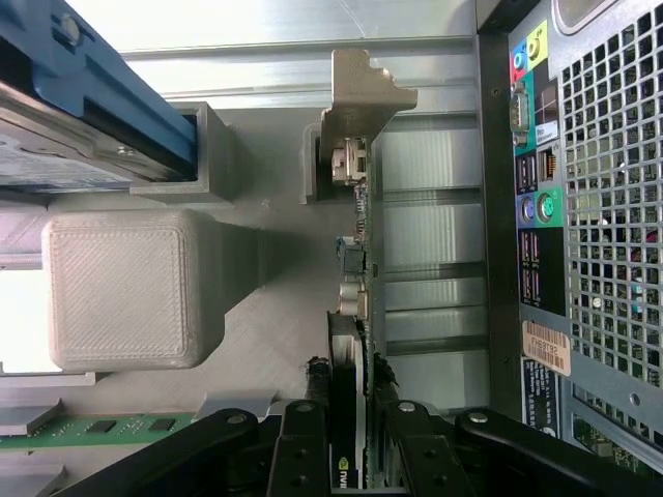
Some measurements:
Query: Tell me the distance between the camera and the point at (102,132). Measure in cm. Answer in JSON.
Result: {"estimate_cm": 10.3}
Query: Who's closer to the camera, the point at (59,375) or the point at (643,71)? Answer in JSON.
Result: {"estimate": "point at (643,71)"}
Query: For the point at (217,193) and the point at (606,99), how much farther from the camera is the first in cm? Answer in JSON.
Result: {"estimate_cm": 4.5}
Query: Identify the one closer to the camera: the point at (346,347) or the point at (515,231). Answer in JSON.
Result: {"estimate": "point at (346,347)"}
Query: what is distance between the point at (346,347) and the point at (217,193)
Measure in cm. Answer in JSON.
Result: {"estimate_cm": 9.2}
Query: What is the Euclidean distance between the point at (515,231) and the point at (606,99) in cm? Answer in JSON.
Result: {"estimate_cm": 7.5}
